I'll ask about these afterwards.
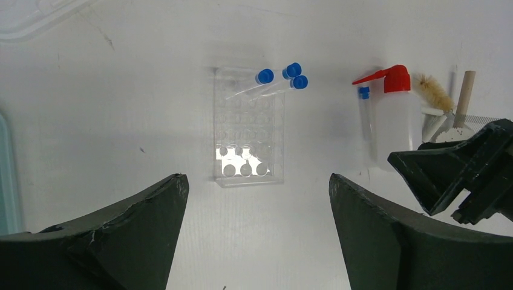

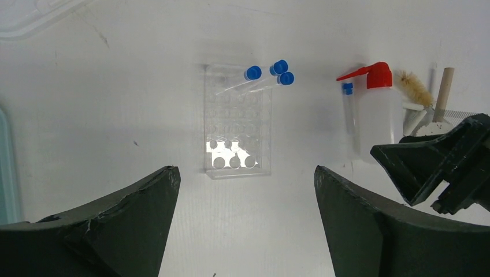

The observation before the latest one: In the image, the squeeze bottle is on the right.
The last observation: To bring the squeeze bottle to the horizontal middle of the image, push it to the left.
